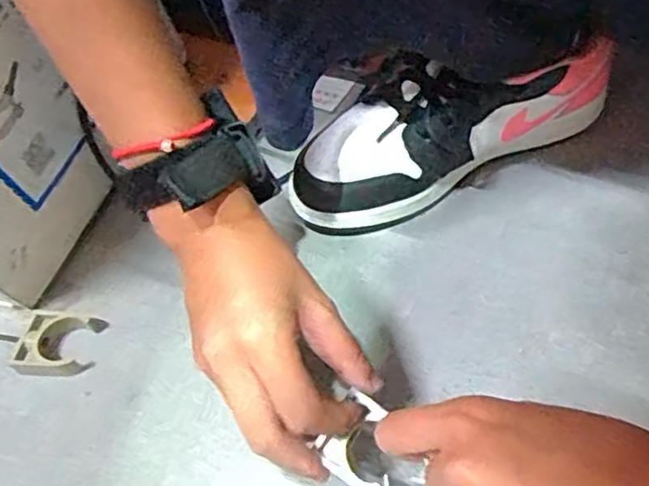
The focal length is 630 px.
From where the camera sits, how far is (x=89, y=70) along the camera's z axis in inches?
11.49

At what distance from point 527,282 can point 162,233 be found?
0.752 ft

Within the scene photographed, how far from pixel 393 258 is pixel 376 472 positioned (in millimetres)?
148

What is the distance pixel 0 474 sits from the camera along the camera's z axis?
1.254 ft

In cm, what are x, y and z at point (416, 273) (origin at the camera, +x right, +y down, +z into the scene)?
(6.3, 2.1, 42.6)

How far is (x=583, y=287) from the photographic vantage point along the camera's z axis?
1.312 ft

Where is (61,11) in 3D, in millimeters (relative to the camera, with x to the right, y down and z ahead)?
(-107, -95, 277)

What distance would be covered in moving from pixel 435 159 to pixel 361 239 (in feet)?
0.254

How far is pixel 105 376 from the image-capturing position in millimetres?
414

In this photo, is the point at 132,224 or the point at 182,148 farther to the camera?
the point at 132,224

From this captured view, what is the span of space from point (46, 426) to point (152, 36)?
0.242 meters

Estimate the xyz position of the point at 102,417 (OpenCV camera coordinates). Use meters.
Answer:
(-0.132, 0.106, 0.396)

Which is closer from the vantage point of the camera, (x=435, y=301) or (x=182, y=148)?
(x=182, y=148)

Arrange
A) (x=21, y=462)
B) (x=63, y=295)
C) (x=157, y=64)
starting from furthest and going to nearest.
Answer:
(x=63, y=295) > (x=21, y=462) > (x=157, y=64)

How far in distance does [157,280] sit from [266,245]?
0.161m

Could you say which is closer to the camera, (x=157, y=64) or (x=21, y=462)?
(x=157, y=64)

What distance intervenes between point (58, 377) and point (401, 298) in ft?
0.720

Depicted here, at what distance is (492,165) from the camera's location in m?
0.466

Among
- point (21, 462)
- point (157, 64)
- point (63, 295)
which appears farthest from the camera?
point (63, 295)

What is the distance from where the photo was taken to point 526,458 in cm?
21.8

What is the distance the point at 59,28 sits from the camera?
281 millimetres

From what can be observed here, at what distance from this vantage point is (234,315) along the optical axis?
11.65 inches

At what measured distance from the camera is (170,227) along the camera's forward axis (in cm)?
32.6
